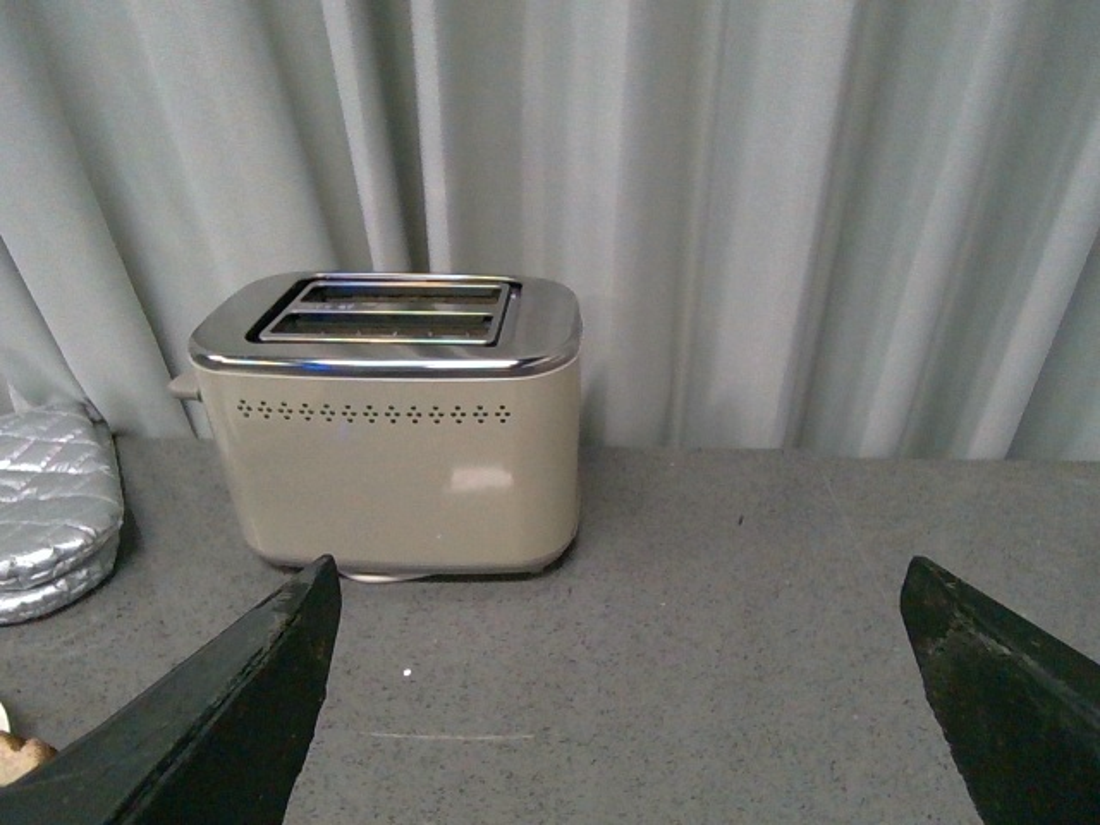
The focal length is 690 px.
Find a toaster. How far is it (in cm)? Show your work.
Location: (396, 413)
Opposite edges: (209, 423), (577, 428)
Size in pixels = sqrt((577 - 209)^2 + (428 - 423)^2) = 368 px
True size: about 23.7 cm
Distance = focal length * true size / size in pixels = 690 * 23.7 / 368 = 44.4 cm
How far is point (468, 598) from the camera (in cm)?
48.4
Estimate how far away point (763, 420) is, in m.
0.648
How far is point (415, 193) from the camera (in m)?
0.585
